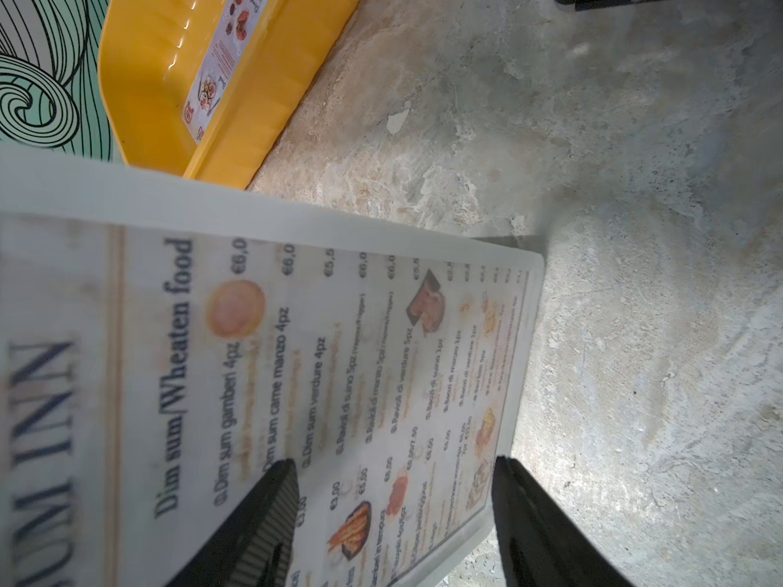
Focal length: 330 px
in-plane offset from the gripper's centerline to the white DIM SUM INN menu at 190,357 - Left 4.5 centimetres; up 4.2 centimetres.
the white DIM SUM INN menu at 190,357 range from camera - 7.5 centimetres.
